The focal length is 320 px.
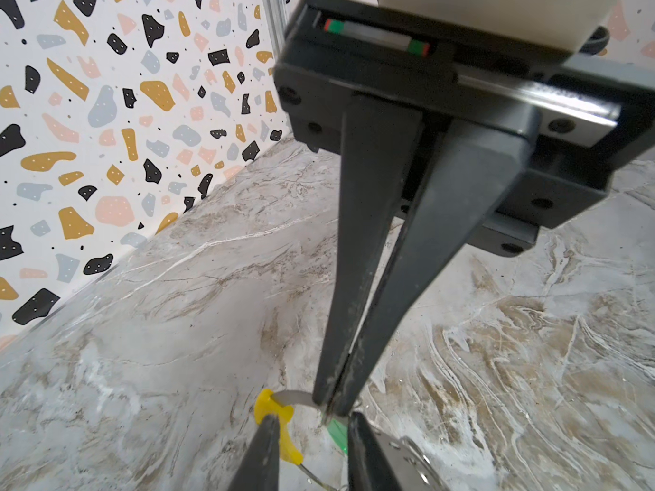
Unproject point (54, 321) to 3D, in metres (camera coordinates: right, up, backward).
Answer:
(-0.389, -0.102, -0.429)

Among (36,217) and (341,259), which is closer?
(341,259)

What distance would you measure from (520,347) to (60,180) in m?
0.634

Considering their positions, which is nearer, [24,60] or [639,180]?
[24,60]

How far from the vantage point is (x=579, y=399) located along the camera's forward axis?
27.9 cm

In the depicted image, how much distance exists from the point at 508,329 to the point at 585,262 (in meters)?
0.141

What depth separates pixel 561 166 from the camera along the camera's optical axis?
0.318 ft

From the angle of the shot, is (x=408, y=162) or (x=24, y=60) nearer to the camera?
(x=408, y=162)

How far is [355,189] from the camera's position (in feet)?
0.283

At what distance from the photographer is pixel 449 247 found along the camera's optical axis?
0.082 metres

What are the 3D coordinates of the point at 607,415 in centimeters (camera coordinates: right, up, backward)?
(22.7, -12.9, -26.7)

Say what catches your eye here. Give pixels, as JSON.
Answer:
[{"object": "green tag", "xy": [337, 433]}, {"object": "keyring", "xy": [301, 398]}, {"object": "yellow sleeve", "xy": [271, 404]}]

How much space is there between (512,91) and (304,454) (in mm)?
286

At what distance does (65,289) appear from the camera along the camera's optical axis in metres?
0.489

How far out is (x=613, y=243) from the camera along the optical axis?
15.85 inches

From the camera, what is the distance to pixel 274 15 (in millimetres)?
725

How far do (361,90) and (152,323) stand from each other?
42.3 centimetres

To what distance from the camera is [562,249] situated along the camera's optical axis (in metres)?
0.405
